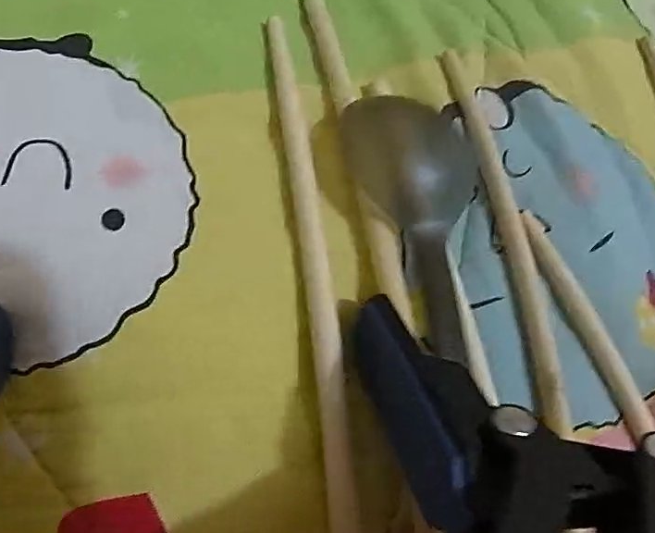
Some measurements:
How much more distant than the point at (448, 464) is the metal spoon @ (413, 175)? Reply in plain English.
6 centimetres more distance.
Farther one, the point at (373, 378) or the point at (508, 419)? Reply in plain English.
The point at (373, 378), I'd say.
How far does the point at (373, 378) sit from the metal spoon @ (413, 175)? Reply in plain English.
Estimated: 5 centimetres.
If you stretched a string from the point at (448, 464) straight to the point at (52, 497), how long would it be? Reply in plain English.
About 7 centimetres, straight-line.
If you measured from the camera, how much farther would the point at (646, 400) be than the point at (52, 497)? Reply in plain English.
Roughly 4 centimetres.
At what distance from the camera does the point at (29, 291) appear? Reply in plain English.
I'd say 11 centimetres.
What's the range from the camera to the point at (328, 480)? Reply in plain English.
Close to 11 centimetres.
